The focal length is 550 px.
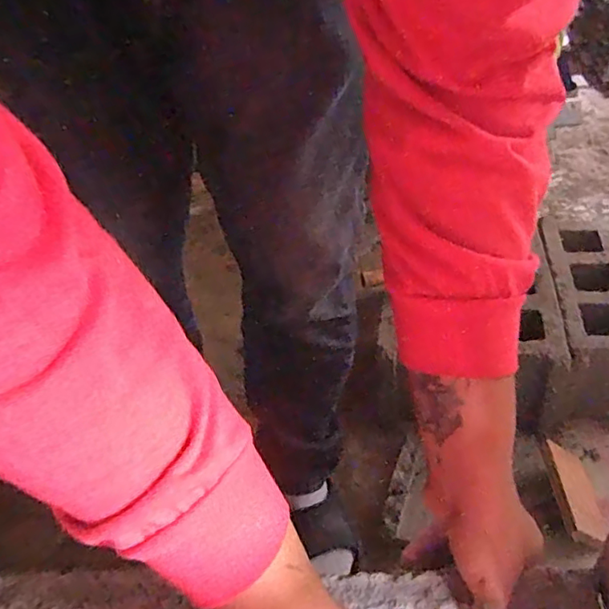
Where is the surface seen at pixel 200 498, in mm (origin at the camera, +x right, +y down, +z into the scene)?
(-47, 91, 263)

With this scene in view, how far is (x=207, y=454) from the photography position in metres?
0.27

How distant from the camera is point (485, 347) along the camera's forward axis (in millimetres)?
306

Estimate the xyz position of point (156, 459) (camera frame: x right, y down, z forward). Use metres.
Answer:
(-0.064, 0.069, 0.255)

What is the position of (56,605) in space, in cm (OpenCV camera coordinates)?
(-16.2, 20.1, 38.5)

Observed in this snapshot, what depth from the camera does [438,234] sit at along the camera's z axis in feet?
0.98

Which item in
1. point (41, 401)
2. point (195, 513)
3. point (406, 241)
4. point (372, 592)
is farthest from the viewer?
point (372, 592)

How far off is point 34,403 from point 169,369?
58mm

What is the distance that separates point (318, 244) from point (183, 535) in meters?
0.32

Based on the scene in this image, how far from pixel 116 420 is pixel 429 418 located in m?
0.18

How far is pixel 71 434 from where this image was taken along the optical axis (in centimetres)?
23.9

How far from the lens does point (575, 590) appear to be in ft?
1.14

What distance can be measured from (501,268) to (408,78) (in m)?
0.11

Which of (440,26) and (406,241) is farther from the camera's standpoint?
(406,241)

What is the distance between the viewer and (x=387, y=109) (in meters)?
0.30

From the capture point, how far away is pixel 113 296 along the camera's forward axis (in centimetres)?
26.4

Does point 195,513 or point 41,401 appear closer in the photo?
point 41,401

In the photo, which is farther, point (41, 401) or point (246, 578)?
point (246, 578)

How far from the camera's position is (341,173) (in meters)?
0.51

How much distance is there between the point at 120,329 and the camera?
10.26 inches

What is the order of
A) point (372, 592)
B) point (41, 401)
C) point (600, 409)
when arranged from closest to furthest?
point (41, 401)
point (372, 592)
point (600, 409)

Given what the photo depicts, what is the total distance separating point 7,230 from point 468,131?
207 mm

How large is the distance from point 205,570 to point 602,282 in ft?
3.05
